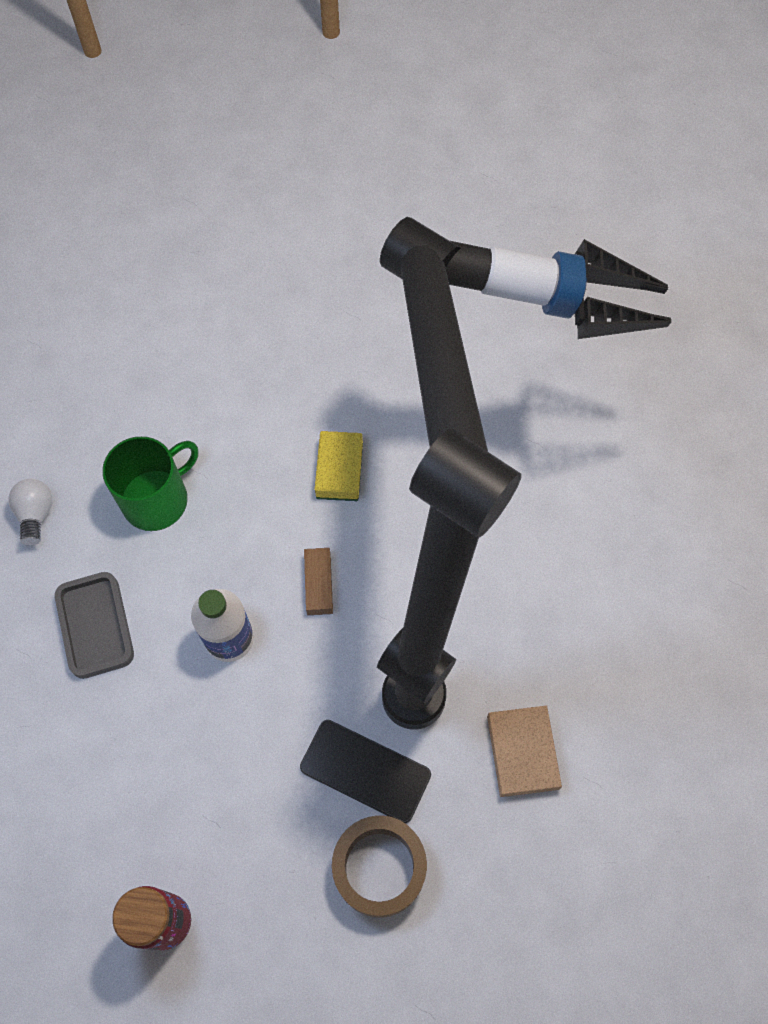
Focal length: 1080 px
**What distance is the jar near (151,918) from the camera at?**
approx. 3.5 feet

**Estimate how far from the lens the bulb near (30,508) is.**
approx. 4.4 feet

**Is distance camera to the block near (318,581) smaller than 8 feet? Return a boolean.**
true

